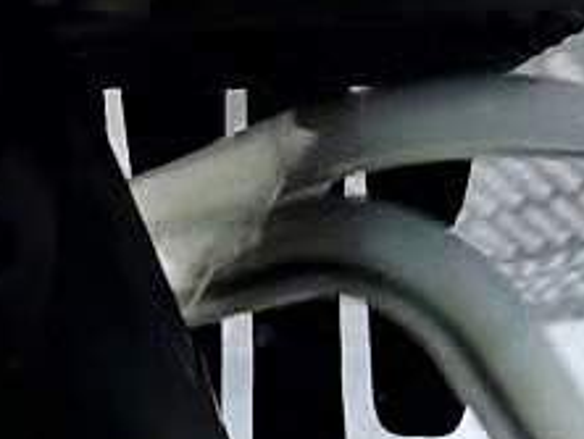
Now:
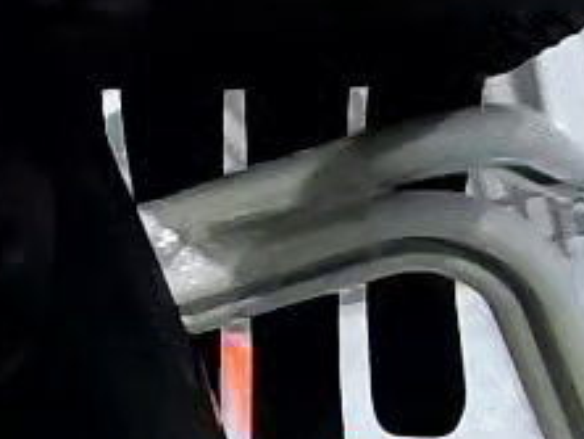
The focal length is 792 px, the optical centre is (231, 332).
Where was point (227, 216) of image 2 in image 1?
moved
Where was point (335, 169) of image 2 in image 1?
moved
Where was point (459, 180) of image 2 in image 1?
on the gripper
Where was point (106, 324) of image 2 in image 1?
on the gripper
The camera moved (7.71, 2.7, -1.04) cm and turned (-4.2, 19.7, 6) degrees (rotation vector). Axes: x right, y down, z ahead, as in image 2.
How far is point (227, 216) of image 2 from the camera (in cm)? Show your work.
In image 1: it moved, so can't triangulate
Depth by eye: about 8.5 cm
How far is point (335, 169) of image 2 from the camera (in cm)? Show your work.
In image 1: it moved, so can't triangulate
Depth by eye: about 8.6 cm
